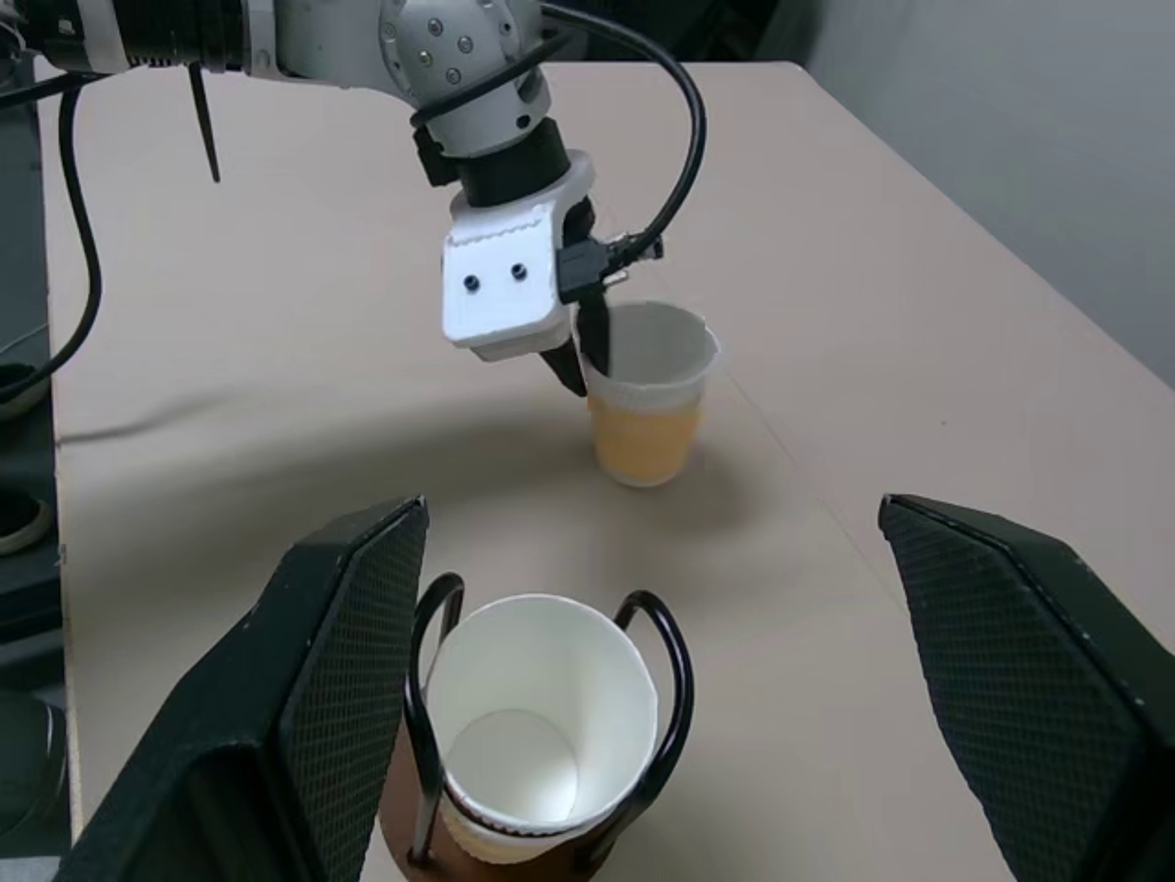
The width across the cup @ (647, 395) works out to 6.4 cm.
At full length, the cup @ (647, 395) measures close to 10.2 cm.
Along the camera's viewing axis, the cup @ (647, 395) is 36.6 cm out.
